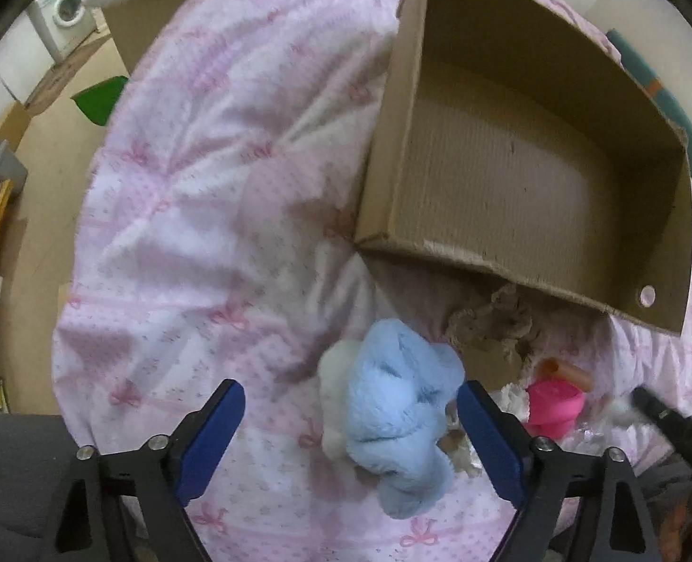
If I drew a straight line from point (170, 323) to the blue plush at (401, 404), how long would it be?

~0.136 m

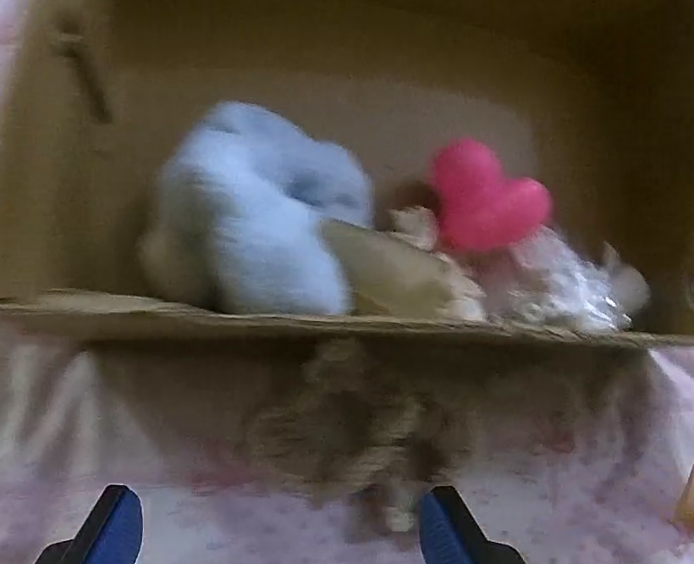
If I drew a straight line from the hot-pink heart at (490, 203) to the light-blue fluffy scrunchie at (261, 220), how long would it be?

~0.104 m

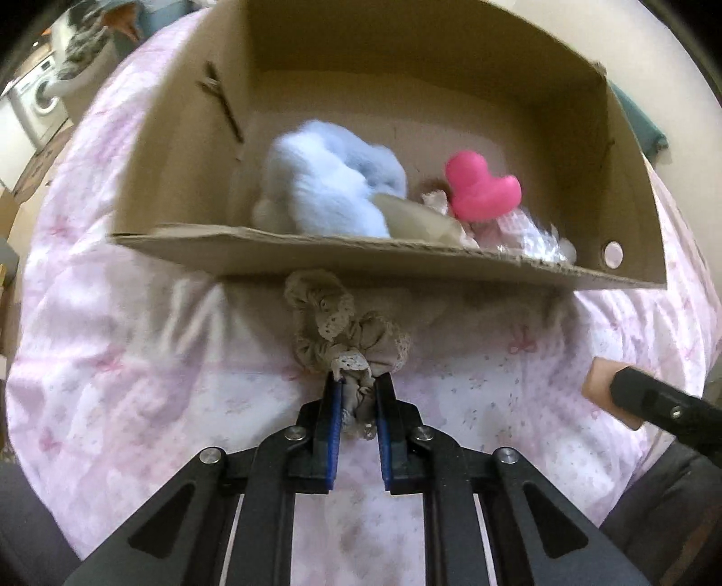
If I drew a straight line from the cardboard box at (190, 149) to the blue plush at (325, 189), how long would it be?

~0.070 m

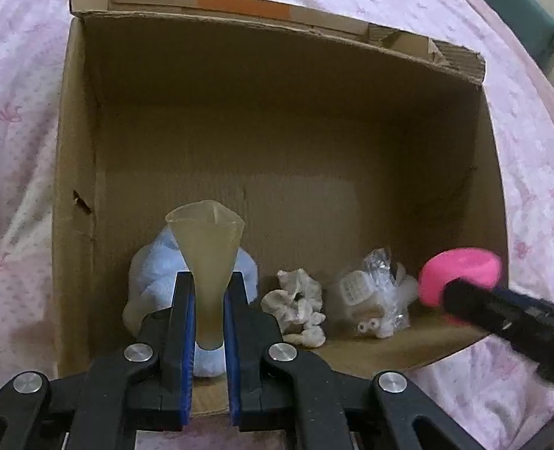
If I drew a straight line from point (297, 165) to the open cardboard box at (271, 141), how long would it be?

~0.028 m

